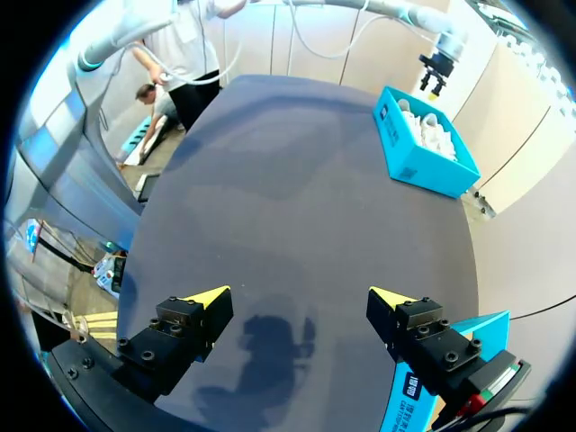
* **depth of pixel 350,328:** 31.4cm
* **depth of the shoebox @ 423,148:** 36.6cm
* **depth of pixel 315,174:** 46.1cm
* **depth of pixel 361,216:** 42.2cm
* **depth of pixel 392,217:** 43.2cm
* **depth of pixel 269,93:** 62.9cm
